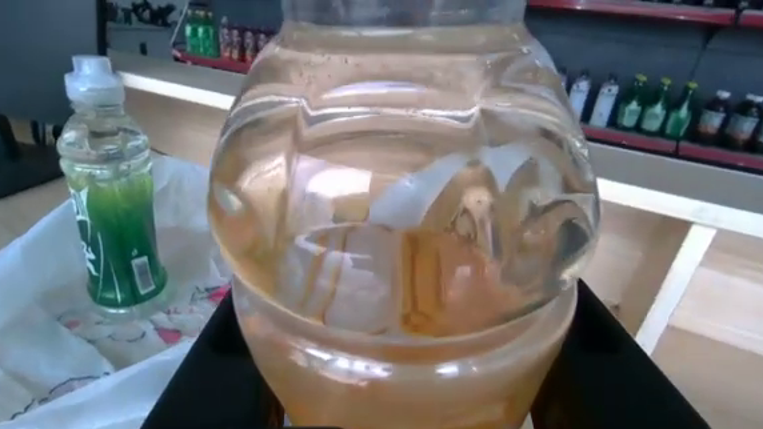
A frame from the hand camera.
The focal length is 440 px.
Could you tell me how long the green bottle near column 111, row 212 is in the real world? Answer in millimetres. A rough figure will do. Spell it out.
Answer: Two hundred sixteen millimetres.
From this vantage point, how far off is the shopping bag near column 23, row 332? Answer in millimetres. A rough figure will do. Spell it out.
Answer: Three hundred seventy-five millimetres.
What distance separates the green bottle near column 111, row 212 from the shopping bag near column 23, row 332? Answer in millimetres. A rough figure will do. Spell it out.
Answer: One hundred thirty-one millimetres.
